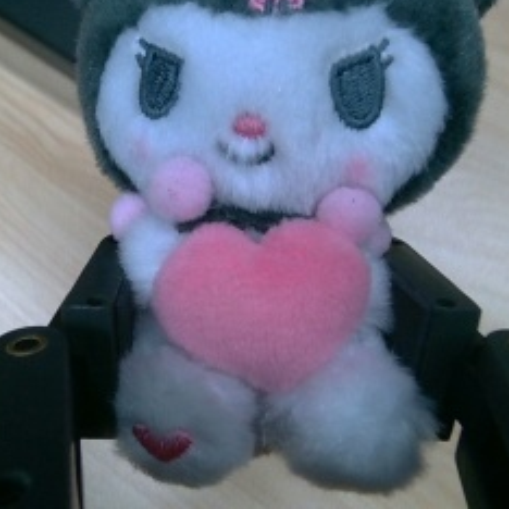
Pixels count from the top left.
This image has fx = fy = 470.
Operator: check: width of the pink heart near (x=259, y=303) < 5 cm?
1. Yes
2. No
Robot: 1.
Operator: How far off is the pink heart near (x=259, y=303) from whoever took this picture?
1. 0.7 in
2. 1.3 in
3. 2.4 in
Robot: 3.
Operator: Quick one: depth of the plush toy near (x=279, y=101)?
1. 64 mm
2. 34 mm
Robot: 1.
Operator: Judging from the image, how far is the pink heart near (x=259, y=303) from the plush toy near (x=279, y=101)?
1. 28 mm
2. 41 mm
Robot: 1.
